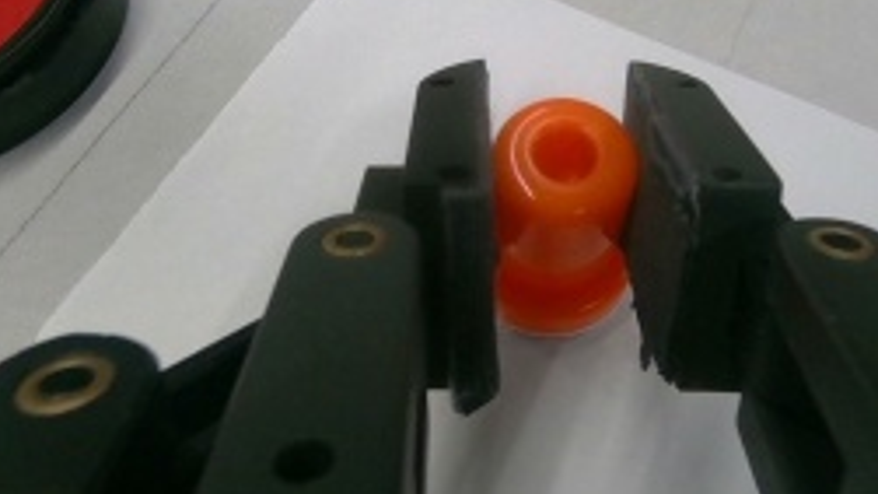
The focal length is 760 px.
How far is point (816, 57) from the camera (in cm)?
14.1
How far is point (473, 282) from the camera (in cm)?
7.9
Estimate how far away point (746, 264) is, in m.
0.080
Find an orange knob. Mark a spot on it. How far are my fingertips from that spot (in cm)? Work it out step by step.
Where the fingertips would meet: at (537, 170), depth: about 10.8 cm
Orange knob: at (561, 148), depth: about 10.0 cm
Forward = object depth - fingertip depth = 10.0 - 10.8 = -0.8 cm
Right of the fingertips: about 0.3 cm
Down from the fingertips: about -0.3 cm
Straight-line distance = sqrt(forward^2 + right^2 + down^2) = sqrt((-0.8)^2 + 0.3^2 + (-0.3)^2) = 0.9 cm
